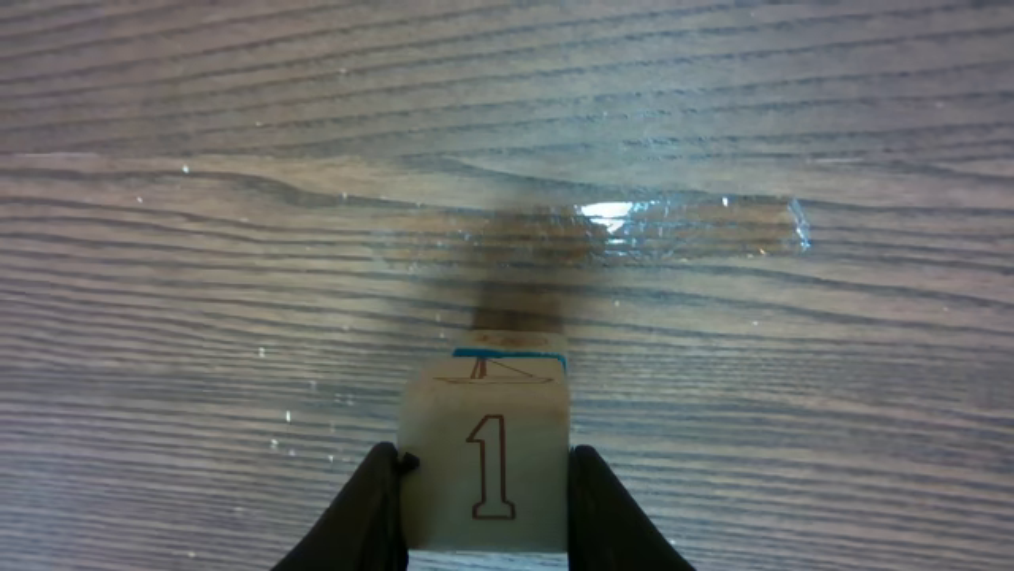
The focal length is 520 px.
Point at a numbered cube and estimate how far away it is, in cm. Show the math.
Pixel: (484, 427)
Endpoints: (414, 454), (566, 454)
Apparent span = 566 - 414 = 152 px
True span ≈ 2.6 cm
Distance from the camera = focal length × true span / apparent span = 520 × 2.6 / 152 = 8.9 cm
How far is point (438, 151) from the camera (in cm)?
15.8
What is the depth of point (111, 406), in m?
0.175
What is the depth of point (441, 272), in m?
0.161
